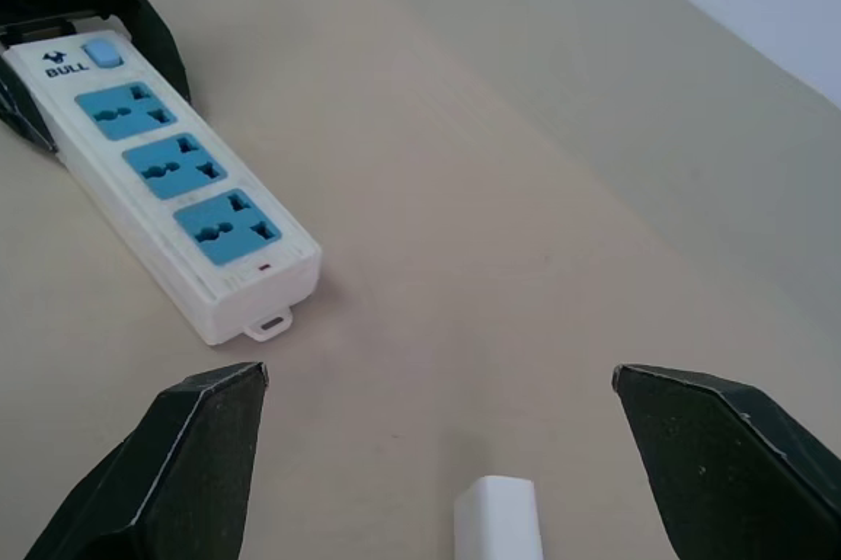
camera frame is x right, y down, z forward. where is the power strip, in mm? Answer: (-79, -43, 227)
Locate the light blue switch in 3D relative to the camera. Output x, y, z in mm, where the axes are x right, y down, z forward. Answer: (-139, -129, 267)
